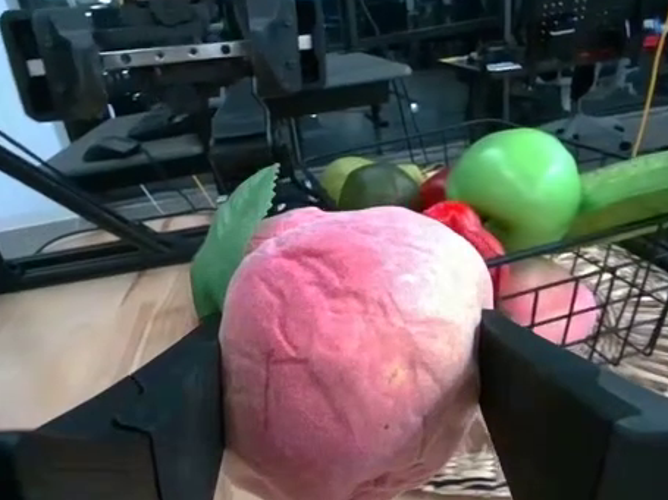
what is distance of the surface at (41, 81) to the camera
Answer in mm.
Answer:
Approximately 262 millimetres.
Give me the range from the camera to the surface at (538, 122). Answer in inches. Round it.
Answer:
Approximately 135 inches.
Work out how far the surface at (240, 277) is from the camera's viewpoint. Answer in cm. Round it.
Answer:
Approximately 10 centimetres.
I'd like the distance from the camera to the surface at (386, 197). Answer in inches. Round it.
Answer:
Approximately 14 inches.
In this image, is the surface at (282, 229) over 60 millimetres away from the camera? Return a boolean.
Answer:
True
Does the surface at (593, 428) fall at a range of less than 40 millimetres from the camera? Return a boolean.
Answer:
False
